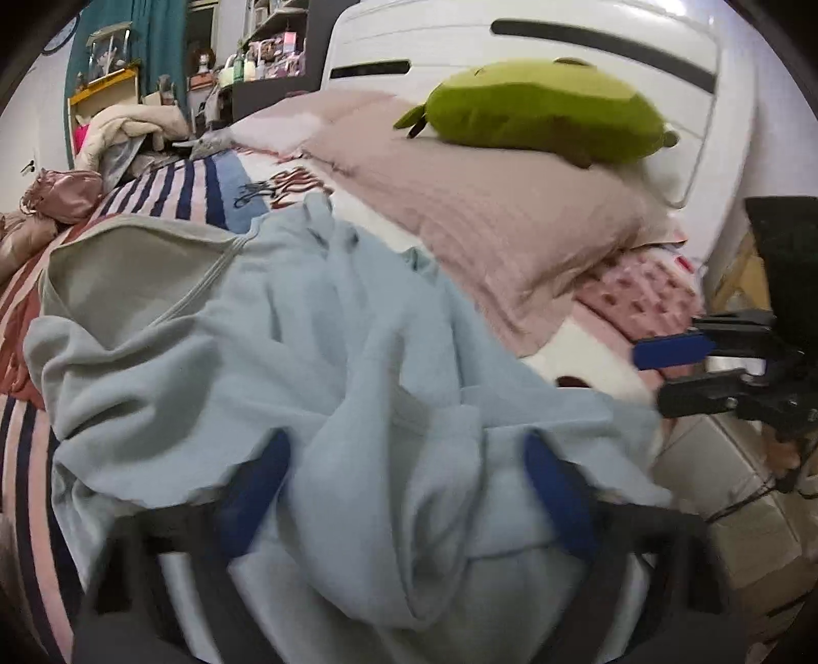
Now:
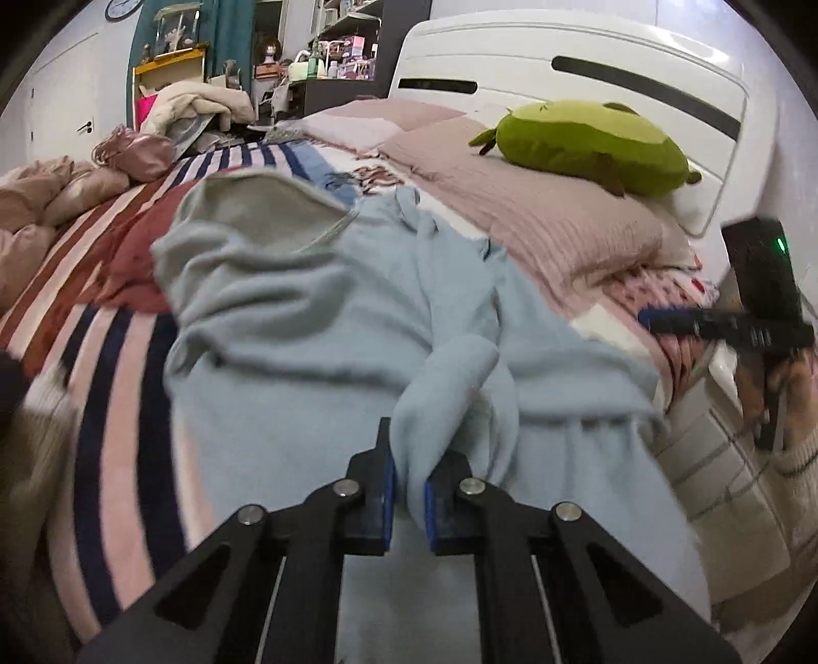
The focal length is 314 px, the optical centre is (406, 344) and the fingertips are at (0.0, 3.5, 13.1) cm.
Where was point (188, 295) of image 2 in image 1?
[53, 407]
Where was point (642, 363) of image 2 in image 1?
[634, 408]
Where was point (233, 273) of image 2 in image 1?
[79, 378]
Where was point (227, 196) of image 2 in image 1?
[82, 266]
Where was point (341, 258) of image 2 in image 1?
[201, 325]
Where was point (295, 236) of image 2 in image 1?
[166, 293]
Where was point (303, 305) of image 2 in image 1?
[149, 412]
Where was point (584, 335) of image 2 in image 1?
[551, 378]
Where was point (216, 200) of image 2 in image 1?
[67, 277]
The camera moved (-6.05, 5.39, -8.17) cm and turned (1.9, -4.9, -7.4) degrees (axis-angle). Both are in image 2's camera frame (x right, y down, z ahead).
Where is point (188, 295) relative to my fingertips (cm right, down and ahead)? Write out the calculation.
Same point in image 1: (53, 407)
Lens distortion: too large to triangulate
Estimated depth ≈ 19.7 cm
Right of the camera ≈ -16.8 cm
Down from the camera ≈ -3.8 cm
From the fingertips = (right, down, depth) - fingertips = (-16.8, -3.8, 19.7) - (0.0, 3.5, 13.1) = (-16.8, -7.3, 6.6) cm
Is that point where the fingertips would close? no
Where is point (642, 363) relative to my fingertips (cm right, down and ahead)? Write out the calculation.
Same point in image 1: (634, 408)
Lens distortion: too large to triangulate
Estimated depth ≈ 23.3 cm
Right of the camera ≈ 22.2 cm
Down from the camera ≈ 1.8 cm
From the fingertips = (right, down, depth) - fingertips = (22.2, 1.8, 23.3) - (0.0, 3.5, 13.1) = (22.2, -1.7, 10.2) cm
Is that point where the fingertips would close? no
